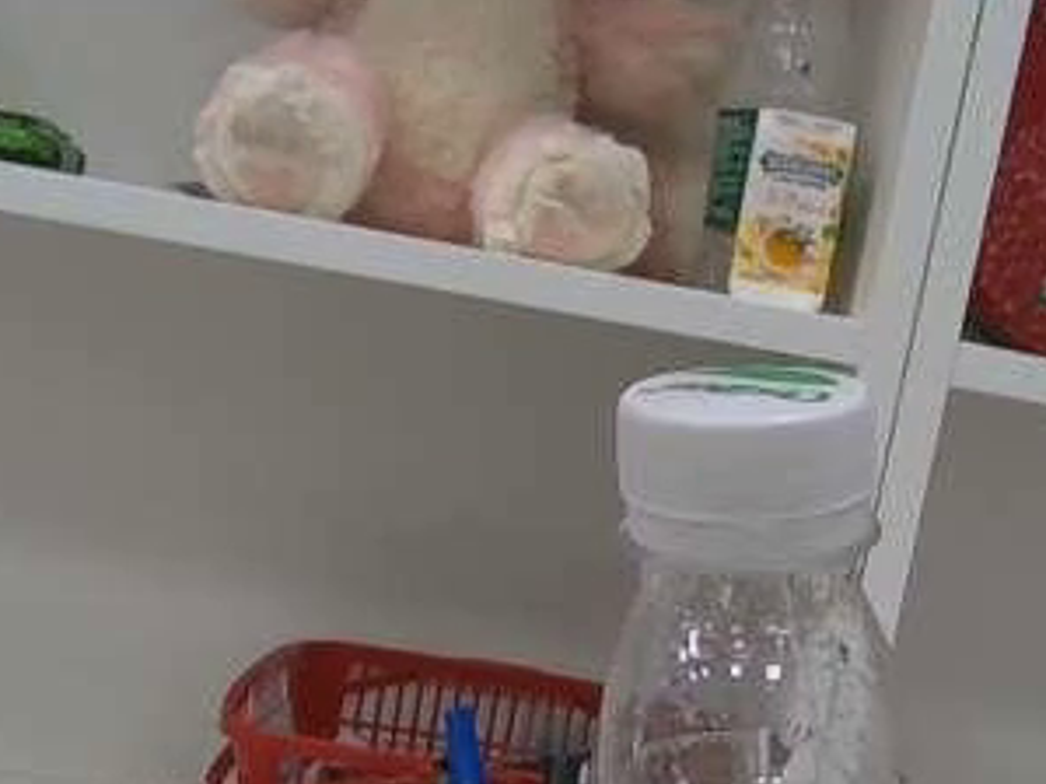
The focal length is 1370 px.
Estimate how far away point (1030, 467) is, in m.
0.803
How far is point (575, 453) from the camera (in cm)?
78.9
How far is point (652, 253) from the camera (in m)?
0.667
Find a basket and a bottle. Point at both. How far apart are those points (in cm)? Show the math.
Basket: pixel (295, 782), depth ≈ 64.4 cm
Bottle: pixel (785, 138), depth ≈ 56.9 cm
Difference across the image ≈ 35.9 cm
Depth difference = 64.4 - 56.9 = 7.5 cm
Straight-line distance = √(difference across the image² + depth difference²) = √(35.9² + 7.5²) = 36.7 cm
